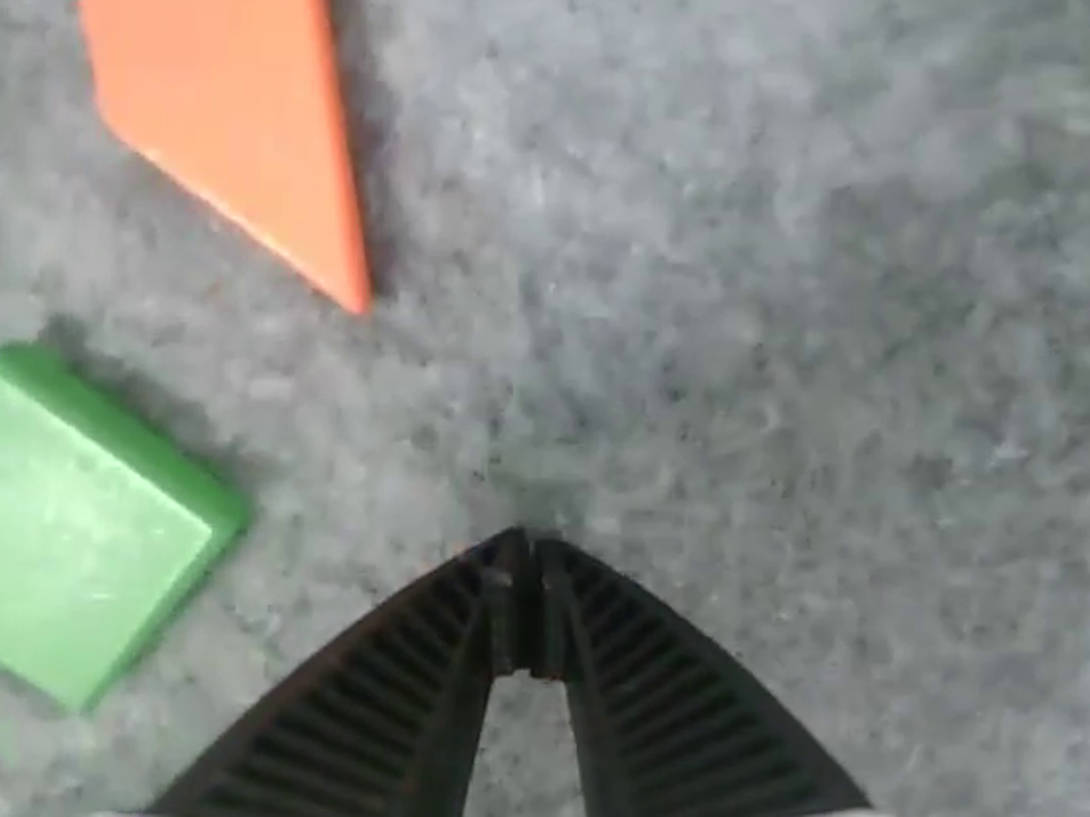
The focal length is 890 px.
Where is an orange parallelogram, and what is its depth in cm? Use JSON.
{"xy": [230, 98], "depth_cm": 10.2}
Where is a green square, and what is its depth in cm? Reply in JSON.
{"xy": [72, 526], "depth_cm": 11.1}
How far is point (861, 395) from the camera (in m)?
0.122
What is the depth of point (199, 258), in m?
0.114
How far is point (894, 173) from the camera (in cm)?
11.5
